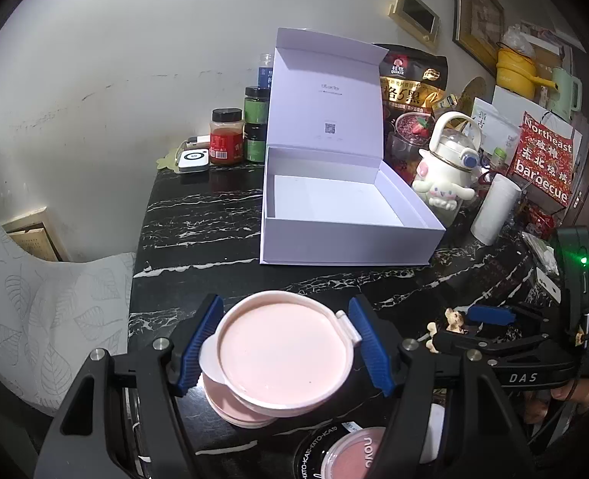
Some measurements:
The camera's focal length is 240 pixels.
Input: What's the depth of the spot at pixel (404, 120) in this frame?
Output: 428 millimetres
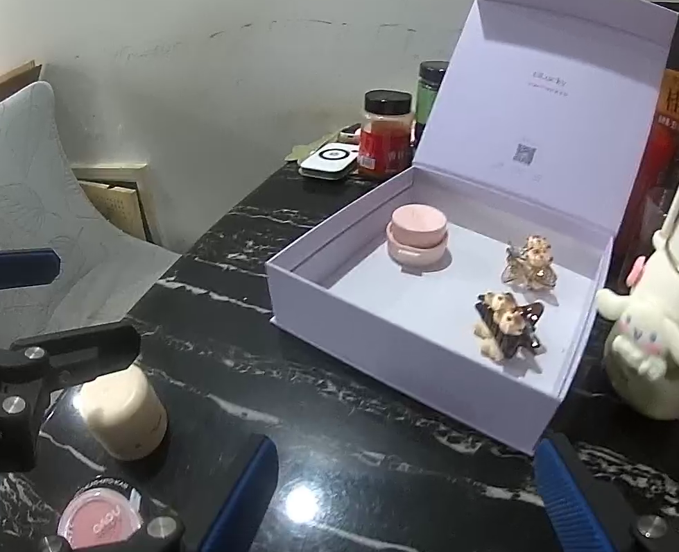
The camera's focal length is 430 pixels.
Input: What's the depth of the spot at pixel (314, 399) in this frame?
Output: 286 millimetres
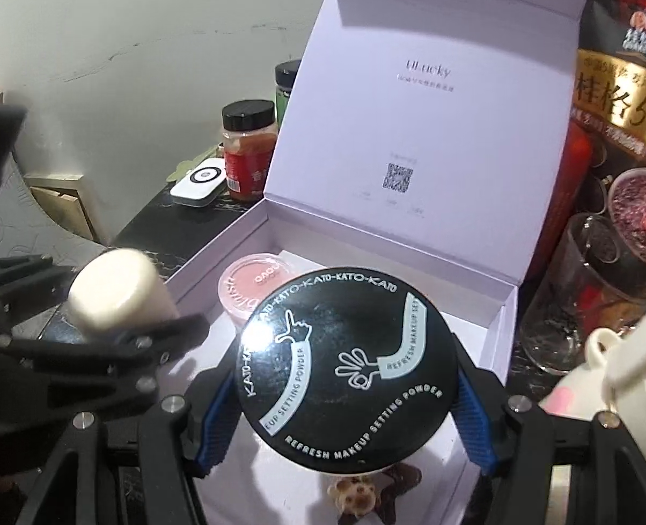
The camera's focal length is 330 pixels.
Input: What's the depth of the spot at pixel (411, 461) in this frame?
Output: 177 millimetres
